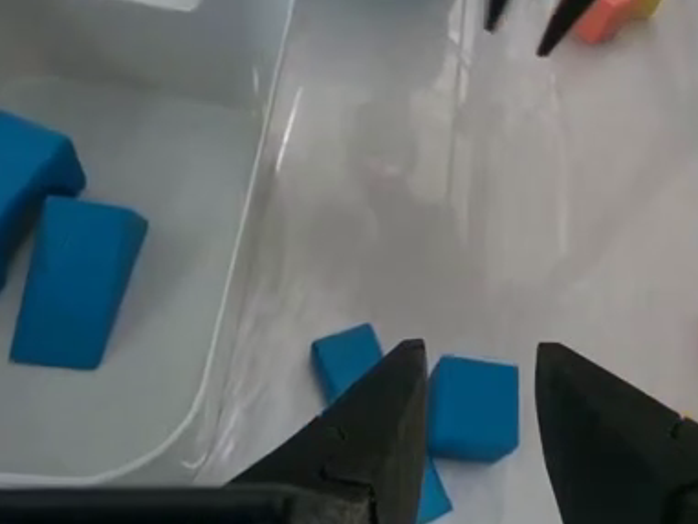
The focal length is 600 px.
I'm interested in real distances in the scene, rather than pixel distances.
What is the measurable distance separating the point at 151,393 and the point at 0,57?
0.168m

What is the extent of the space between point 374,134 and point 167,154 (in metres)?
0.103

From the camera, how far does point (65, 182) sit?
254mm

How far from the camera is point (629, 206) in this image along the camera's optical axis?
0.315m

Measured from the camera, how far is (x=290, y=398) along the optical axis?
243 millimetres

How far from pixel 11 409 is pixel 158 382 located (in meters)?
0.048

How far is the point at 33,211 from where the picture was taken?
0.243 meters

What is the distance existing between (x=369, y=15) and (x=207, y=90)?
125mm

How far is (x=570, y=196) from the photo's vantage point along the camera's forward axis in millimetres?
313

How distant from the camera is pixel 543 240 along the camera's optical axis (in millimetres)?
297

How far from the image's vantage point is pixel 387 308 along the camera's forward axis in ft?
0.882

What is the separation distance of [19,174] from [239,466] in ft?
0.439

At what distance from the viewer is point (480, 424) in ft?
0.714

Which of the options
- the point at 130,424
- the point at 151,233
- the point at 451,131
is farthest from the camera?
the point at 451,131

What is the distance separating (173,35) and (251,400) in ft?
0.530

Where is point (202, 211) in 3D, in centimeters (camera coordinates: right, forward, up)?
(-6.5, 27.8, 2.3)

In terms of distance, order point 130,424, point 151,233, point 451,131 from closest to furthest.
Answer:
point 130,424, point 151,233, point 451,131

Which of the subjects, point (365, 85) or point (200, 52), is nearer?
point (200, 52)

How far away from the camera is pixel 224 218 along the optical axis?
279 millimetres

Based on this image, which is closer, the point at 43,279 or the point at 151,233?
the point at 43,279

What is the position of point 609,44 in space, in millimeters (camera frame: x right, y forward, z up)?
(177, 383, 148)

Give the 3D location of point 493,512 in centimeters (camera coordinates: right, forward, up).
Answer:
(5.7, 22.8, -9.9)

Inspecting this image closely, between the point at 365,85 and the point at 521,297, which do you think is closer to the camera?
the point at 521,297
